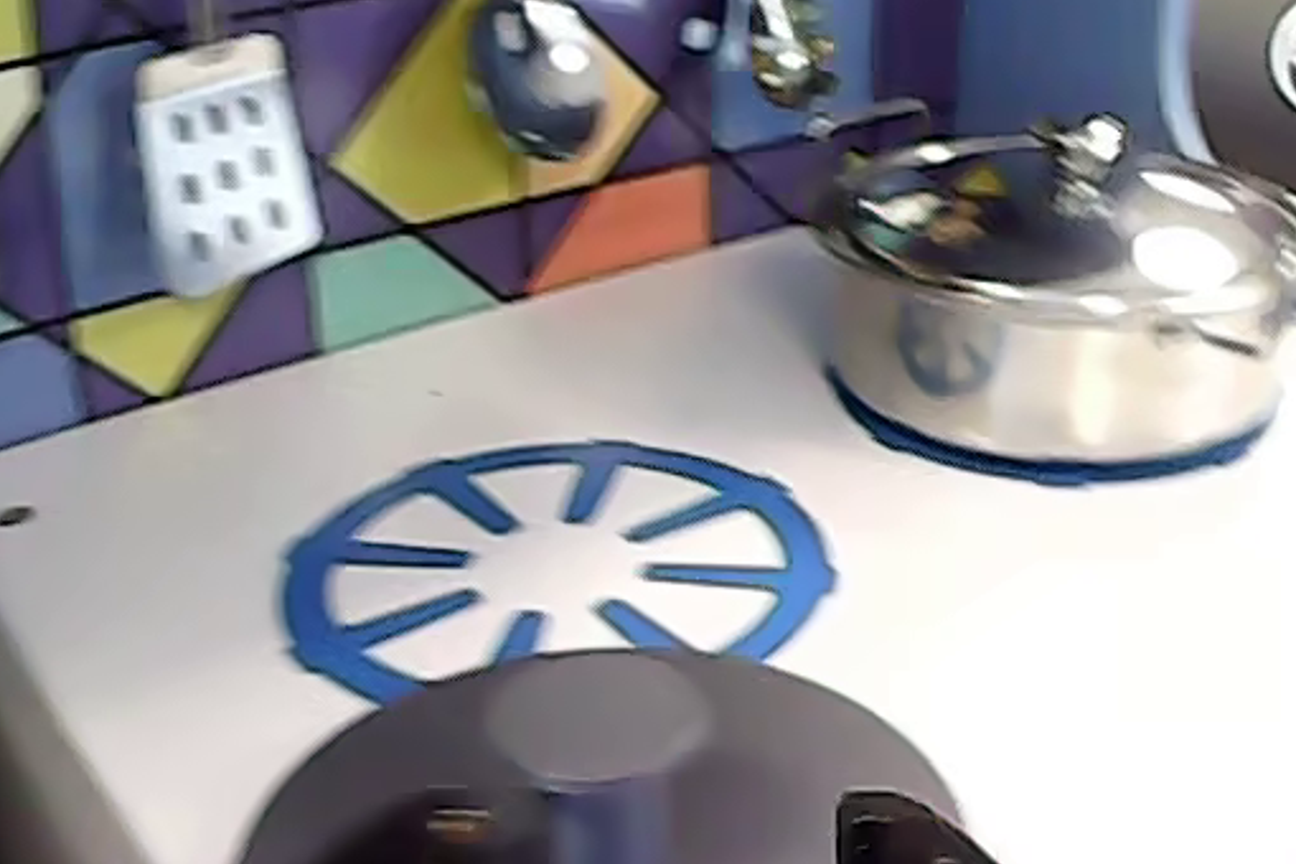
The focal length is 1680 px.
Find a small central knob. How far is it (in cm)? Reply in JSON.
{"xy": [598, 728], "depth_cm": 20.4}
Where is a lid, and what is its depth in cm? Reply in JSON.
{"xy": [1055, 224], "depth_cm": 33.0}
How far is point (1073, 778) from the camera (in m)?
0.235
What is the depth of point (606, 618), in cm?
27.8
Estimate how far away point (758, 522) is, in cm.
30.6
